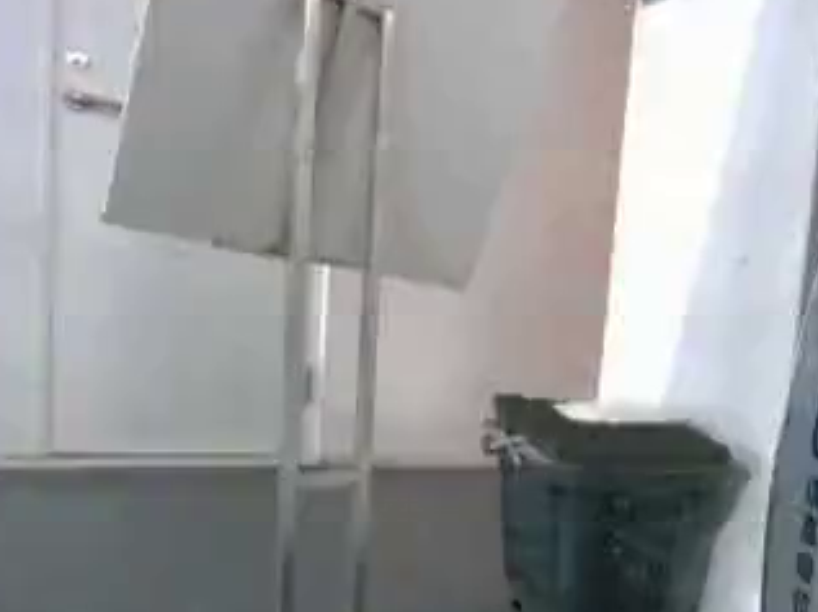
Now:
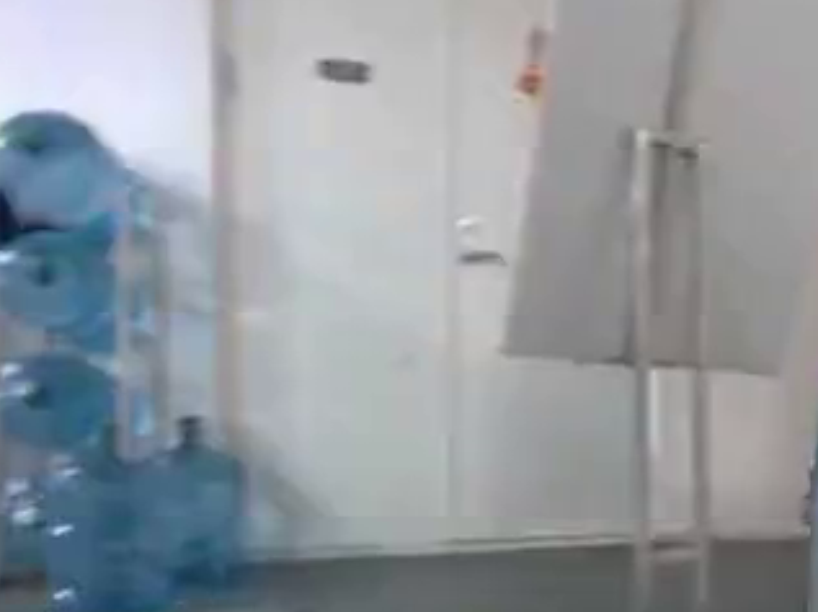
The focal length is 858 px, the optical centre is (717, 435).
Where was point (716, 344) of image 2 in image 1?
[391, 244]
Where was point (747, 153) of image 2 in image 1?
[442, 33]
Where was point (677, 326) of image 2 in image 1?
[346, 219]
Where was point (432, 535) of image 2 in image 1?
[9, 444]
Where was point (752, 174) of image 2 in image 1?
[446, 58]
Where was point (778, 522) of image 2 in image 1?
[452, 449]
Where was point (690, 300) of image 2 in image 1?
[362, 191]
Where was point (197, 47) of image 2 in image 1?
out of view
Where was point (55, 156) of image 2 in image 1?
out of view
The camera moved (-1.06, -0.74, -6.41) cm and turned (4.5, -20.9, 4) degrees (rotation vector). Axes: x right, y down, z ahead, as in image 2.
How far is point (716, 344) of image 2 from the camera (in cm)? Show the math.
In image 1: (391, 244)
Lens distortion: small
Corrected for the turn = (391, 244) rotated by (-4.5, 20.9, -4) degrees = (711, 335)
Shift in y = 335 - 344 = -9 px, too small to triangulate
Estimated depth ~ 158.6 cm
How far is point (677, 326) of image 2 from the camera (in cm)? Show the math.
In image 1: (346, 219)
Lens distortion: small
Corrected for the turn = (346, 219) rotated by (-4.5, 20.9, -4) degrees = (672, 318)
Shift in y = 318 - 326 = -8 px, too small to triangulate
Estimated depth ~ 151.7 cm
